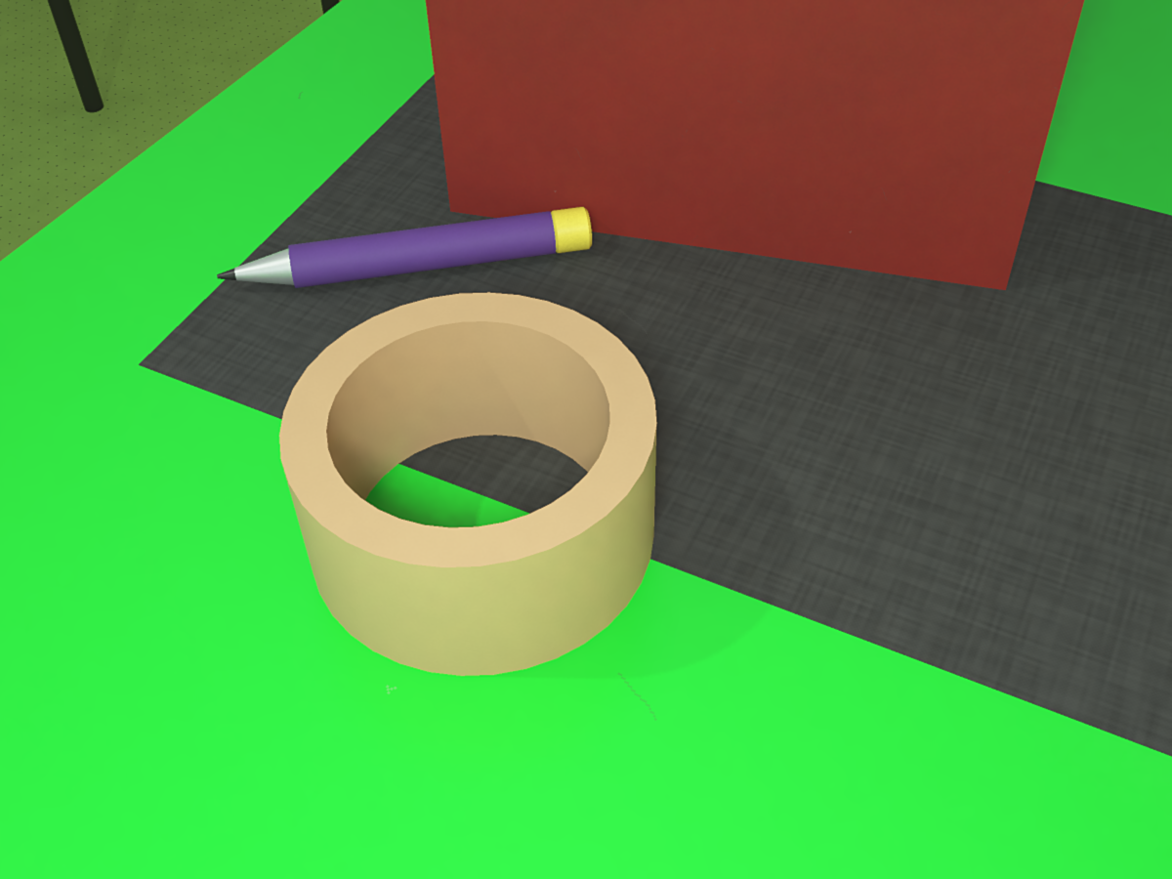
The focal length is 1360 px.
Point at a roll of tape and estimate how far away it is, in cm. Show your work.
Location: (457, 393)
Endpoints: (467, 293), (467, 675)
Size in the image = 675 - 293 = 382 px
Actual size ≈ 11.1 cm
Distance from the camera = focal length × actual size / size in the image = 1360 × 11.1 / 382 = 39.5 cm
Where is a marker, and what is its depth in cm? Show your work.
Location: (421, 249)
Endpoints: (217, 276), (590, 226)
Size in the image = √((590 - 217)² + (276 - 226)²) = 376 px
Actual size ≈ 13.0 cm
Distance from the camera = focal length × actual size / size in the image = 1360 × 13.0 / 376 = 47.0 cm
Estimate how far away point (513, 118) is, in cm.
46.5
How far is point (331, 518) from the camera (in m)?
0.342
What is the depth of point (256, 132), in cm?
54.0
